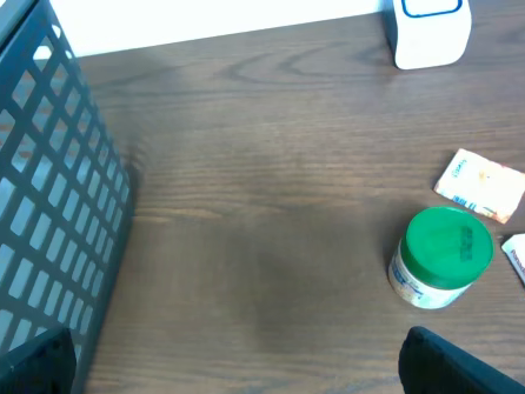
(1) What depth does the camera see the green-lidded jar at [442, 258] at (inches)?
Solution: 11.9 in.
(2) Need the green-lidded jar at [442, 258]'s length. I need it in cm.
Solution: 9.6 cm.
